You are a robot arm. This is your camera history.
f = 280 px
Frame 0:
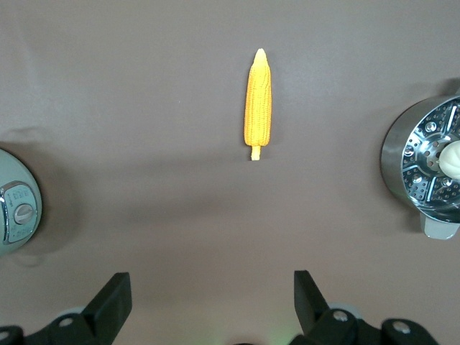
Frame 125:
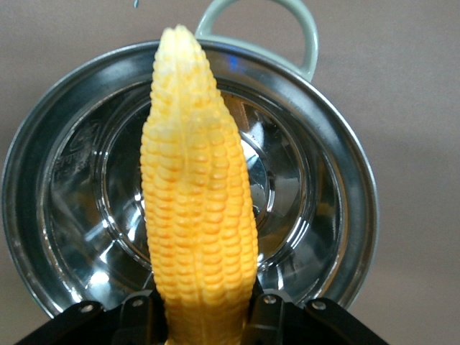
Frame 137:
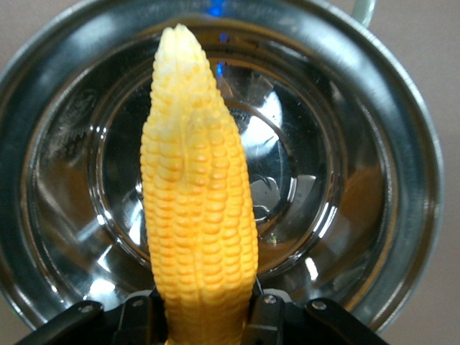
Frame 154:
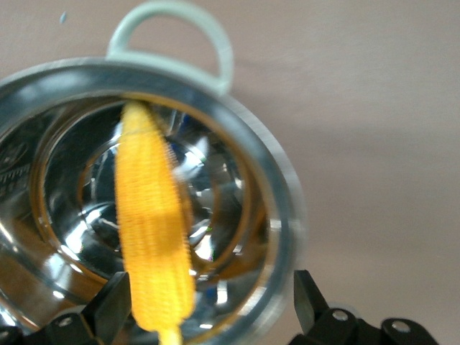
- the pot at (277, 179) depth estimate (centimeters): 17.9
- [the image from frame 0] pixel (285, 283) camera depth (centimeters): 64.4
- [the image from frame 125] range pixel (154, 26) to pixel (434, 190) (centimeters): 34.3
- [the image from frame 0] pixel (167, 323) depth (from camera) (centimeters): 68.4
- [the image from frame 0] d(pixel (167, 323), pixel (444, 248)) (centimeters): 66.5
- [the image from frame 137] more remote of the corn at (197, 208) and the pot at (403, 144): pot
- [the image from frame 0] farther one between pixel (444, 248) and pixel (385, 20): pixel (444, 248)
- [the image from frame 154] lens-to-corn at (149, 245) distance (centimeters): 22.4
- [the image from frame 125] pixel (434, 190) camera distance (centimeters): 30.8
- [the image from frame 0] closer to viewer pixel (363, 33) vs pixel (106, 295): pixel (106, 295)
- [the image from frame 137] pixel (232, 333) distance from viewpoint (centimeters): 12.0
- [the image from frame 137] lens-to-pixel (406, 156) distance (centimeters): 14.0
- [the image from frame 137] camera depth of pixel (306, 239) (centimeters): 22.1
